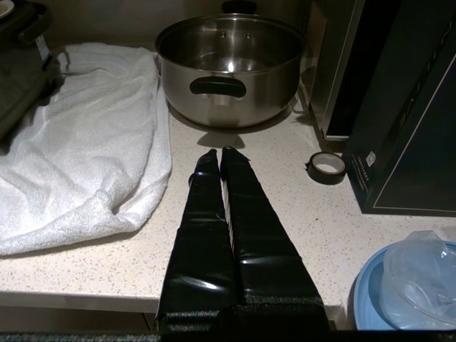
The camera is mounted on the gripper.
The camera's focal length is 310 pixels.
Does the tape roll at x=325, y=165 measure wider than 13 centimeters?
Nope
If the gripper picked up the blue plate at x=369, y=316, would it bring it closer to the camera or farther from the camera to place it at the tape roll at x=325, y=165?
Farther
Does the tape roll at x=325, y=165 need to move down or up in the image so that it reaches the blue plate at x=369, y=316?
Down
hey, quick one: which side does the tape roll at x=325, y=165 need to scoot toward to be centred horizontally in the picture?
Left
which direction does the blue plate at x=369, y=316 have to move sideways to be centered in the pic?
Left
